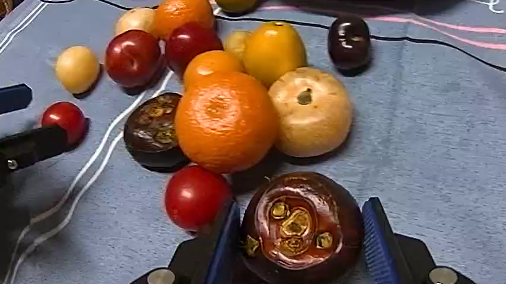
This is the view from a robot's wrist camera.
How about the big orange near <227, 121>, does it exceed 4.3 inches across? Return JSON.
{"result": false}

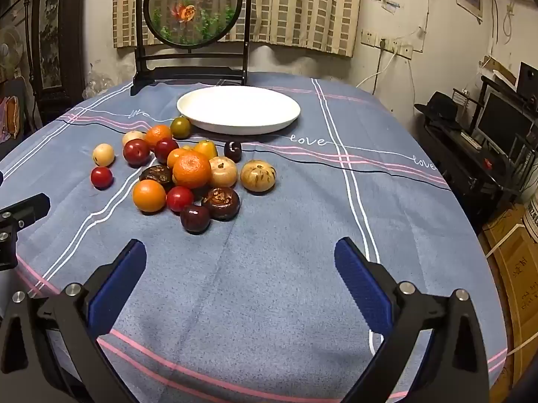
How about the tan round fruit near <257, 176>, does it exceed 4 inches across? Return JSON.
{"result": false}

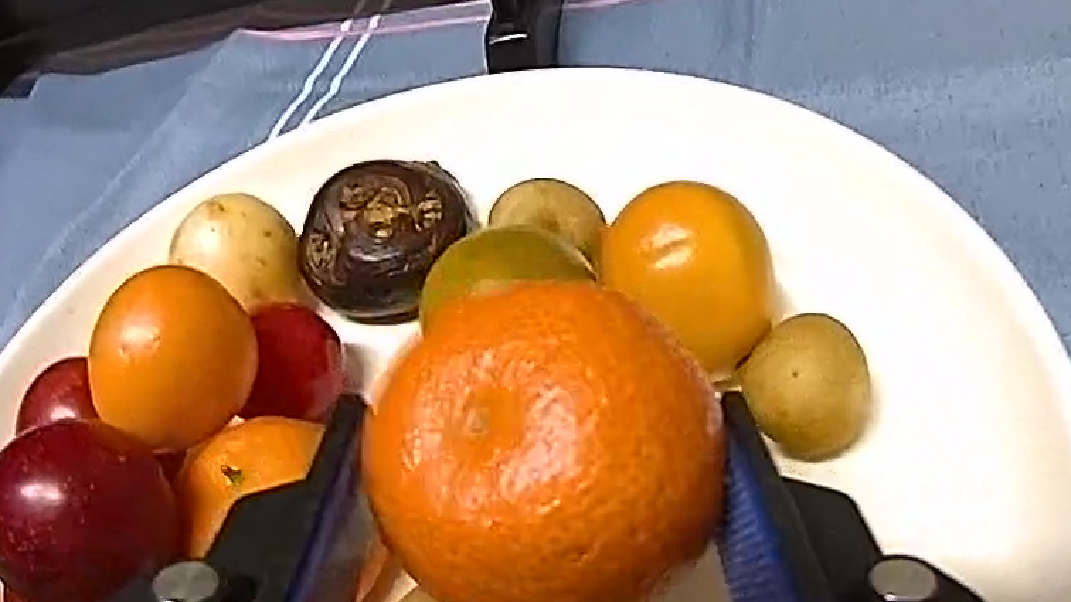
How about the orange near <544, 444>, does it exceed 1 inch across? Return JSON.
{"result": true}

